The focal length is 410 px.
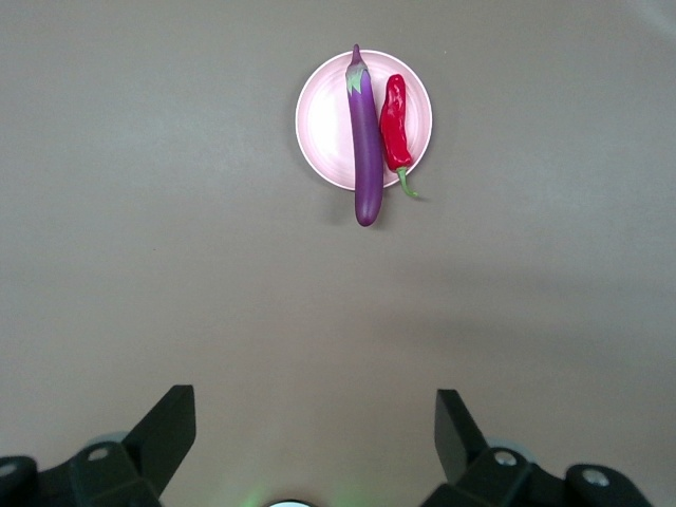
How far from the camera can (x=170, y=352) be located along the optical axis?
2.206ft

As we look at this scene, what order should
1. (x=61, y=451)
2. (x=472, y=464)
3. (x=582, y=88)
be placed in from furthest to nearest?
(x=61, y=451) → (x=582, y=88) → (x=472, y=464)

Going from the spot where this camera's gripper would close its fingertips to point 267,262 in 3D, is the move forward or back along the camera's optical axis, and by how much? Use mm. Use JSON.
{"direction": "forward", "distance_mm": 485}

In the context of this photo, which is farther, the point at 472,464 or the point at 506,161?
the point at 506,161

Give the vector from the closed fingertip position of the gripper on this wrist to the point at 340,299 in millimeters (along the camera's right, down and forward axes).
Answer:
(9, 4, 492)

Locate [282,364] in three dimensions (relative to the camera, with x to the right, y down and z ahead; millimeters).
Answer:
(-97, 176, 672)

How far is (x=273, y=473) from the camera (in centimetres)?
70.0

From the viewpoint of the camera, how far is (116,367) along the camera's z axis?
0.677m

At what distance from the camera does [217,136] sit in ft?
2.047

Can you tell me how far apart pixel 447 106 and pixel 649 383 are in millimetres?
559

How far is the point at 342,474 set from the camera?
698mm

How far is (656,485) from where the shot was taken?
689mm

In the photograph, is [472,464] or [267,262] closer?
[472,464]

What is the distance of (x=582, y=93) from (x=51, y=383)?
96.8 cm

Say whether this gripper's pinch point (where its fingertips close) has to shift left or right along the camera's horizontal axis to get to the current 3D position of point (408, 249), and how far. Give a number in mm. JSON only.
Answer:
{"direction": "right", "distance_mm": 115}

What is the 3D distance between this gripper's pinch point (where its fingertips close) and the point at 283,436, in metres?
0.585

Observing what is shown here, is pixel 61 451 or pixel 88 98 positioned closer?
pixel 88 98

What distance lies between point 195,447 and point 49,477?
2.202 feet

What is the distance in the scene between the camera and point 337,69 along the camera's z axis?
1.945 ft

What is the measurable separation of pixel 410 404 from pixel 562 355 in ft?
0.854

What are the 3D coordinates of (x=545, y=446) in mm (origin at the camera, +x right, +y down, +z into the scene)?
(344, 317, 685)

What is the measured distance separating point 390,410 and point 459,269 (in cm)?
26.0

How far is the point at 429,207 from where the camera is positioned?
634 mm

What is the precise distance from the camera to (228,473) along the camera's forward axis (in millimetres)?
701

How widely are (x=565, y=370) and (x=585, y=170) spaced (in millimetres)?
321

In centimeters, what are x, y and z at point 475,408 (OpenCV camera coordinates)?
(22.4, 25.0, 67.8)

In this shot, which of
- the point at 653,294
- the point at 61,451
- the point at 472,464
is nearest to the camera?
the point at 472,464
